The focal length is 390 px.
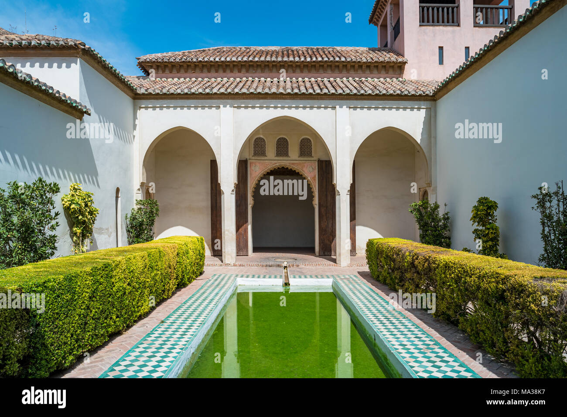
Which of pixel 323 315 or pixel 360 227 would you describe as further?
pixel 360 227

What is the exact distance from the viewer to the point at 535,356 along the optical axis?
12.7 feet

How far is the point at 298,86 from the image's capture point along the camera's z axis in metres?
12.7

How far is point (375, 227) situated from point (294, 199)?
5559mm

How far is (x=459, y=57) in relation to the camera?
16266 millimetres

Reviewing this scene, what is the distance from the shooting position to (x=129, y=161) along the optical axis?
1181 centimetres

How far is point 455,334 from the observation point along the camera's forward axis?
5684 mm

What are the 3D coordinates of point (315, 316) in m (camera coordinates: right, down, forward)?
(0.61, 2.08, 7.45)

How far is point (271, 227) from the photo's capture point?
19.2 m

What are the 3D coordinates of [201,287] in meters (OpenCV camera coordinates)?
(-1.98, 1.91, 9.37)

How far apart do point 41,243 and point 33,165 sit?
4.71ft

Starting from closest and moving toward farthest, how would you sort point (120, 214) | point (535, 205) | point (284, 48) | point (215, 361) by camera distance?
1. point (215, 361)
2. point (535, 205)
3. point (120, 214)
4. point (284, 48)

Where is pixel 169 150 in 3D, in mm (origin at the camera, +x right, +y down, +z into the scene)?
(-4249, -2178, 14547)

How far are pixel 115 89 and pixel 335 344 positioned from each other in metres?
9.07

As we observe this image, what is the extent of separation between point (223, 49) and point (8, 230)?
13.9 meters

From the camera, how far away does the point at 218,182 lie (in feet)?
42.3

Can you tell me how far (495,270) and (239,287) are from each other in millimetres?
6584

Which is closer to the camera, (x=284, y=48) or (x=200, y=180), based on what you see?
(x=200, y=180)

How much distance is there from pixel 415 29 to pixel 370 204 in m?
7.66

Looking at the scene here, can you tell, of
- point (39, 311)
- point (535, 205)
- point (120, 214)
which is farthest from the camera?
point (120, 214)

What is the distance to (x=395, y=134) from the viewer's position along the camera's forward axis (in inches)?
582

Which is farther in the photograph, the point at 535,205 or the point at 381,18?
the point at 381,18

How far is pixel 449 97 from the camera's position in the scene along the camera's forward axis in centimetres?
1141
